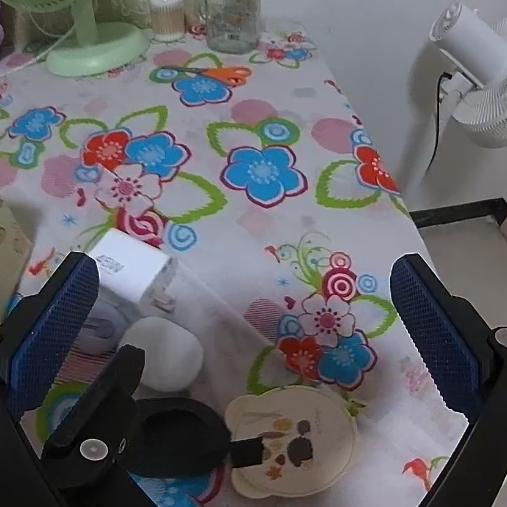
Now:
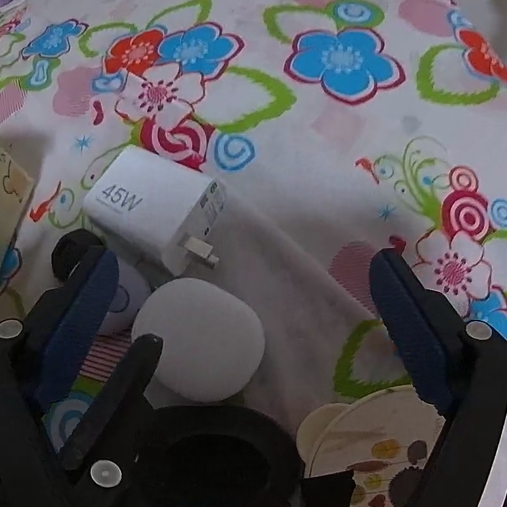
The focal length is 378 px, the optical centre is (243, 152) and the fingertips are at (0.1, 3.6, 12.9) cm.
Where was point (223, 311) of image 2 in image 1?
[177, 337]
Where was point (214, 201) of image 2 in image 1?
[170, 270]
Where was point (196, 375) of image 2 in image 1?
[158, 377]
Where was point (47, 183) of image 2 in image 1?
[42, 247]
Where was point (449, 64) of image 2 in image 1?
[344, 176]
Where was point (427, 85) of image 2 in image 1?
[323, 193]
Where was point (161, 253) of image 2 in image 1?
[137, 301]
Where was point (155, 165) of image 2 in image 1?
[130, 243]
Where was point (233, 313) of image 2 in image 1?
[184, 338]
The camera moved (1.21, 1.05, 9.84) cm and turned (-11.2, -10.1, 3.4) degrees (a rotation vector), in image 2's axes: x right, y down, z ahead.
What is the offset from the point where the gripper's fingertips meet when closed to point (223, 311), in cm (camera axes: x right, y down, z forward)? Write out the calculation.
Match in image 1: (177, 337)
Lens distortion: too large to triangulate
Depth ≈ 13.9 cm
Right of the camera ≈ -0.8 cm
Down from the camera ≈ 6.3 cm
From the fingertips = (right, down, depth) - fingertips = (-0.8, 6.3, 13.9) - (0.1, 3.6, 12.9) = (-0.9, 2.7, 1.0) cm
If I closed now, would that point be between the fingertips? no
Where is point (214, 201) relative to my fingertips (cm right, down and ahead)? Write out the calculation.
Match in image 1: (170, 270)
Lens distortion: too large to triangulate
Depth ≈ 17.8 cm
Right of the camera = (x - centre x) × depth / focal length = (214 - 243) × 17.8 / 378 = -1.4 cm
Down from the camera = (y - centre y) × depth / focal length = (201 - 152) × 17.8 / 378 = 2.3 cm
From the fingertips = (right, down, depth) - fingertips = (-1.4, 2.3, 17.8) - (0.1, 3.6, 12.9) = (-1.5, -1.3, 4.9) cm
If I closed now, would that point be between the fingertips? no
